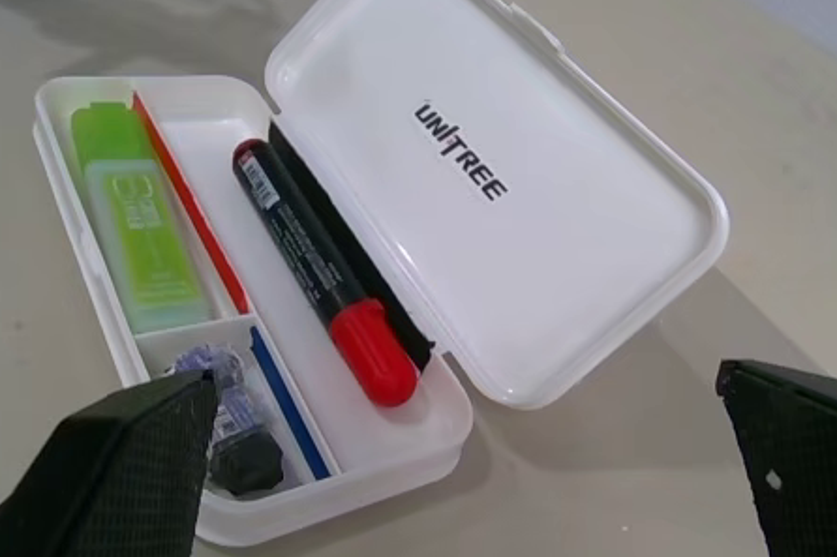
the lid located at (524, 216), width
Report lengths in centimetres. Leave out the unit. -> 9.2
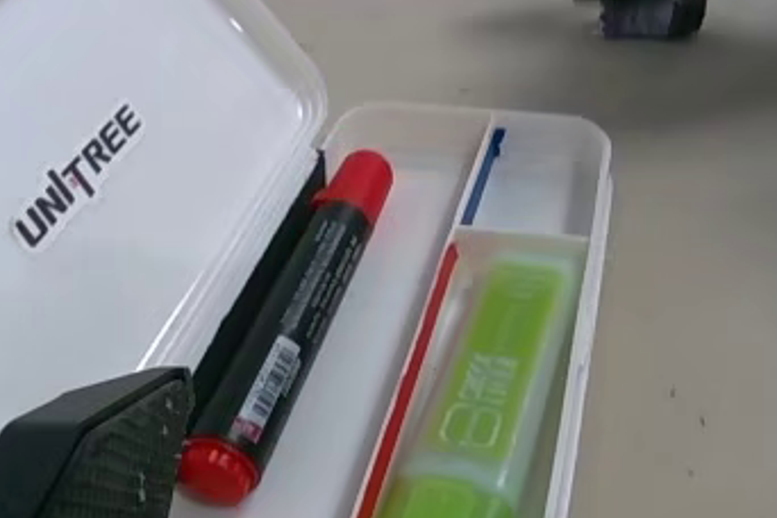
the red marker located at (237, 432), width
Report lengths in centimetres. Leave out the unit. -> 1.6
